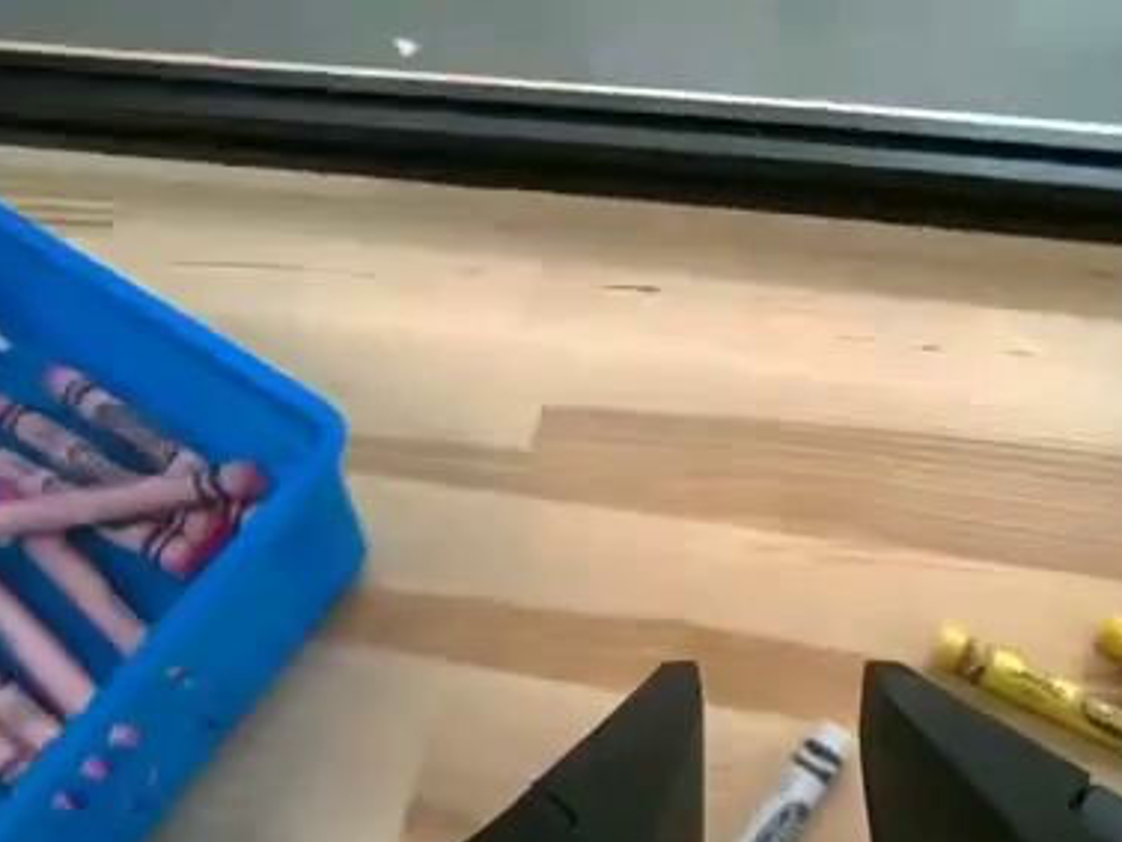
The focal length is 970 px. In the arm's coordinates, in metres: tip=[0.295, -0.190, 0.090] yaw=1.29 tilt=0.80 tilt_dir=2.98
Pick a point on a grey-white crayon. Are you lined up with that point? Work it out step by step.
Grey-white crayon: pixel (772, 834)
Going straight down, the gripper lands at: (813, 826)
Offset right in the image ≈ -0.008 m
Offset up in the image ≈ -0.001 m
Image right, in the arm's axes = (cos(yaw), sin(yaw)) = (cos(1.29), sin(1.29)) = (0.277, 0.961)
Image up, in the arm's axes = (-sin(yaw), cos(yaw)) = (-0.961, 0.277)
Move = offset right × image right + offset up × image up = -0.008 × (0.277, 0.961) + (-0.001) × (-0.961, 0.277) = (-0.001, -0.008) m
Target = tip + move = (0.295, -0.190) + (-0.001, -0.008) = (0.294, -0.198) m
Distance to move = √((-0.001)² + (-0.008)²) = 0.008 m
Lined up (within 0.02 m)? 0.008 < 0.02, so yes
